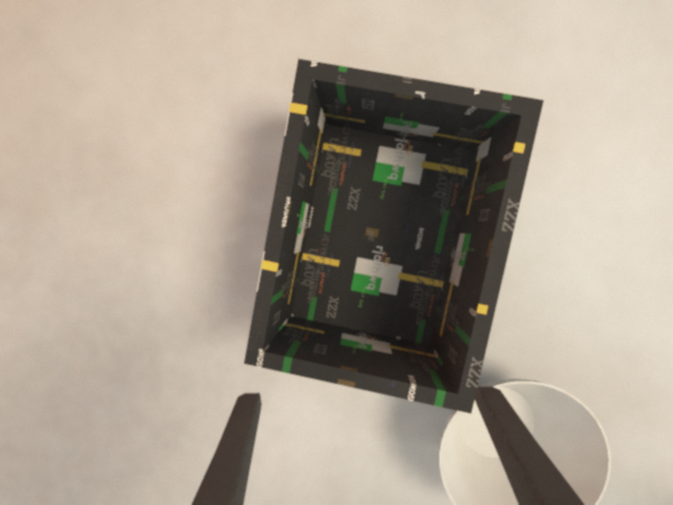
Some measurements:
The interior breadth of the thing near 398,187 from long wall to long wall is 8.9 centimeters.
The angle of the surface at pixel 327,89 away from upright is 0 degrees.
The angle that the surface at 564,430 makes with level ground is 61 degrees.
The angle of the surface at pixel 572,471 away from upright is 25 degrees.
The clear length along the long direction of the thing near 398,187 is 12.2 centimeters.
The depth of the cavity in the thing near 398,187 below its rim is 6.8 centimeters.
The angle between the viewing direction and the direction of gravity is 5 degrees.
